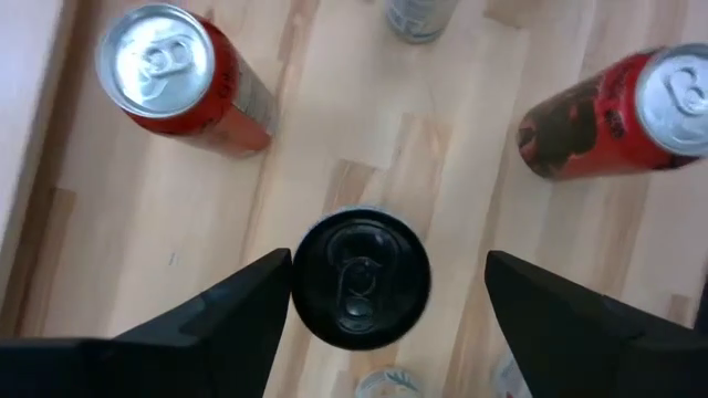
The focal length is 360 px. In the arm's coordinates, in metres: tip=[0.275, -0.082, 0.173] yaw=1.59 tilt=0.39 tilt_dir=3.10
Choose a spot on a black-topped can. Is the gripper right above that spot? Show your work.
Black-topped can: pixel (361, 275)
Spot straight below the gripper: (385, 258)
Offset right in the image ≈ -0.008 m
Offset up in the image ≈ -0.006 m
Image right, in the arm's axes = (cos(yaw), sin(yaw)) = (cos(1.59), sin(1.59)) = (-0.019, 1.000)
Image up, in the arm's axes = (-sin(yaw), cos(yaw)) = (-1.000, -0.019)
Move = offset right × image right + offset up × image up = -0.008 × (-0.019, 1.000) + (-0.006) × (-1.000, -0.019) = (0.006, -0.008) m
Target = tip + move = (0.275, -0.082) + (0.006, -0.008) = (0.281, -0.090) m
Distance to move = √(0.006² + (-0.008)²) = 0.010 m
Lined up (within 0.02 m)? 0.010 < 0.02, so yes
